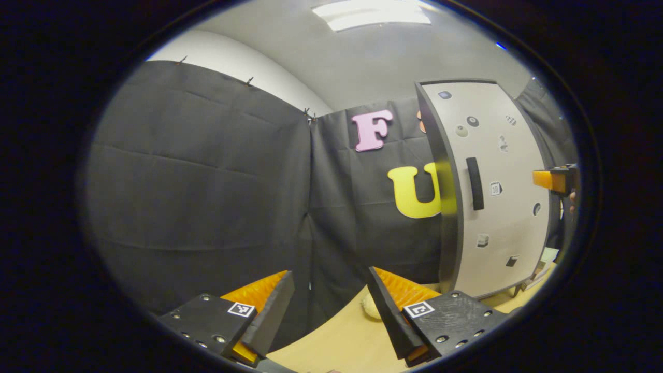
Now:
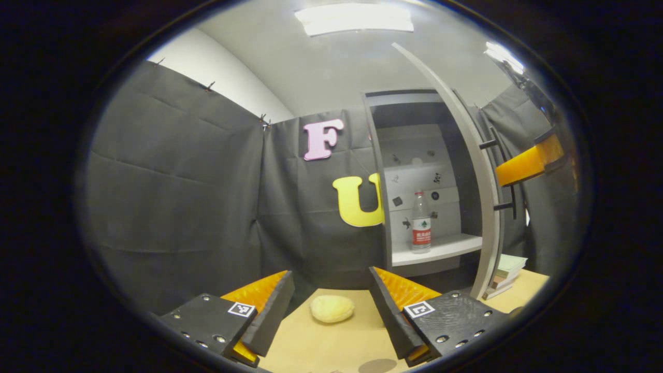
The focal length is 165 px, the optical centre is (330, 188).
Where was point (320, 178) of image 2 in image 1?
[374, 169]
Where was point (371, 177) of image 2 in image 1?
[426, 167]
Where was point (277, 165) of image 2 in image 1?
[324, 158]
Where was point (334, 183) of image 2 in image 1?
[389, 174]
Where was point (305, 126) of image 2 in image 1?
[353, 118]
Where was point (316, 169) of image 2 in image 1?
[369, 160]
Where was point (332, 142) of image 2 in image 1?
[383, 132]
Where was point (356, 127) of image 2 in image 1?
[405, 118]
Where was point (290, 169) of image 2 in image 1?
[342, 160]
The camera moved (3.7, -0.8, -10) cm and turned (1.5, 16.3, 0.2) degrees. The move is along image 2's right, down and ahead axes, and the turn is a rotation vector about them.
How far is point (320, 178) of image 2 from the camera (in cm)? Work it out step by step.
Match in image 1: (374, 169)
Lens distortion: small
Corrected for the turn = (374, 169) rotated by (-1.5, -16.3, -0.2) degrees = (326, 174)
Disparity in x = 326 - 320 = 6 px, too small to triangulate
Depth by eye ≈ 103.0 cm
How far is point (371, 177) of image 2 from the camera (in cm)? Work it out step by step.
Match in image 1: (426, 167)
Lens distortion: too large to triangulate
Depth by eye ≈ 94.7 cm
